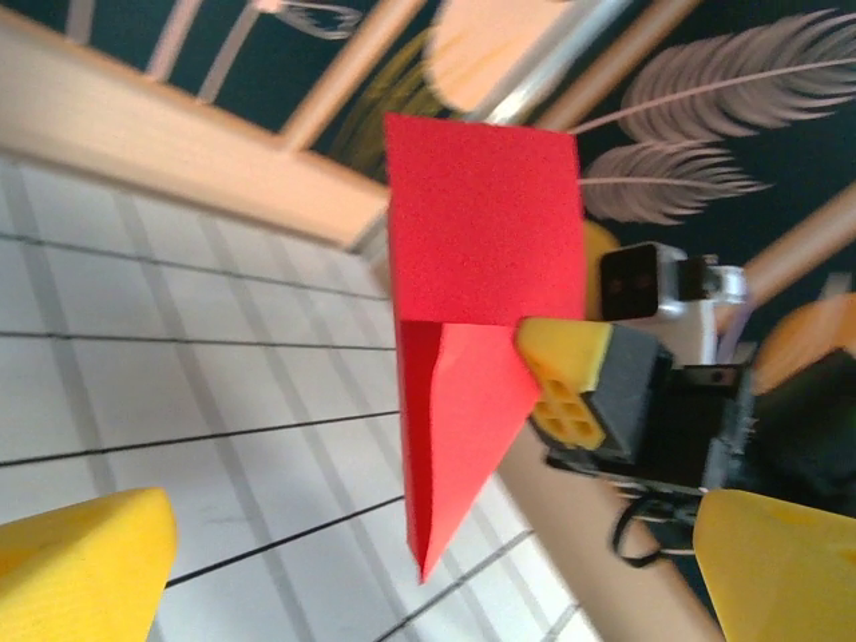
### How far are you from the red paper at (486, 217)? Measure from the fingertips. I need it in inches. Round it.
7

